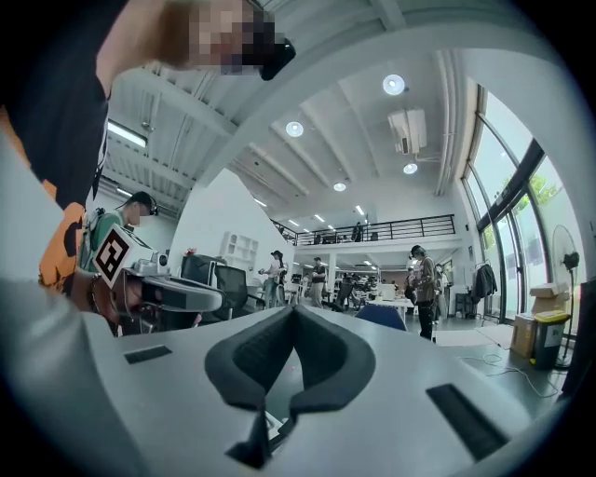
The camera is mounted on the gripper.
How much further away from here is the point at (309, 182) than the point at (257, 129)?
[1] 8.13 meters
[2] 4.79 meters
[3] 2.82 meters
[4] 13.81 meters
[2]
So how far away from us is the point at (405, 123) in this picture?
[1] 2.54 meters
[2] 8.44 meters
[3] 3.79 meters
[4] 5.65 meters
[1]
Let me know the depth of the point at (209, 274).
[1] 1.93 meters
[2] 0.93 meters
[1]
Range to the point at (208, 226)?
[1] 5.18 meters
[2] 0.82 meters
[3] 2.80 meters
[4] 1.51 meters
[3]
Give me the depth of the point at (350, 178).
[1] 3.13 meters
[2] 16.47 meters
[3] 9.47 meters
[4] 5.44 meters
[4]
